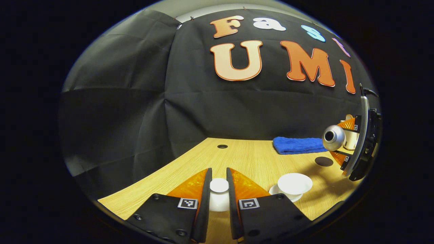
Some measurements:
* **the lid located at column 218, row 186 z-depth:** 10 cm.
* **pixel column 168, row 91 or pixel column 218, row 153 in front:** Pixel column 218, row 153.
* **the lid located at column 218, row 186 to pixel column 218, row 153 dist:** 41 cm.
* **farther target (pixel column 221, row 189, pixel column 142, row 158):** Pixel column 142, row 158.
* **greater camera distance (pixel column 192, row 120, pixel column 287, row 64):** Pixel column 192, row 120.
